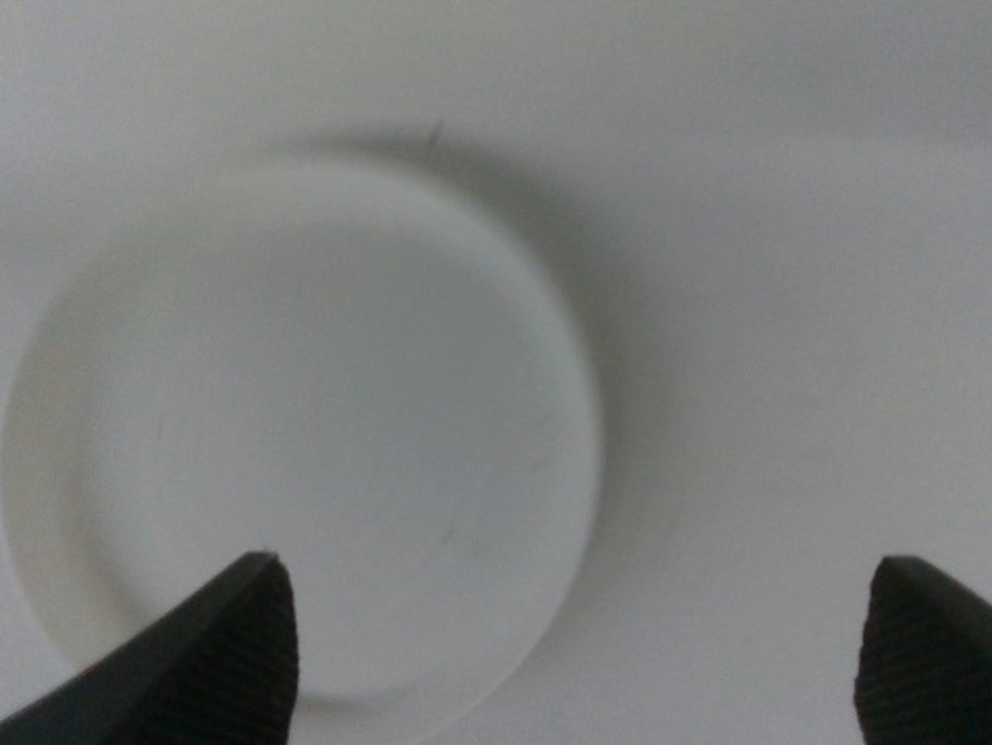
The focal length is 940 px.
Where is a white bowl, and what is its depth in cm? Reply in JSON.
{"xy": [298, 446], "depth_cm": 29.9}
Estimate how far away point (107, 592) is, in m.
0.302
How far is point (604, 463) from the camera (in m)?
0.284
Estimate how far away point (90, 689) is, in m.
0.082
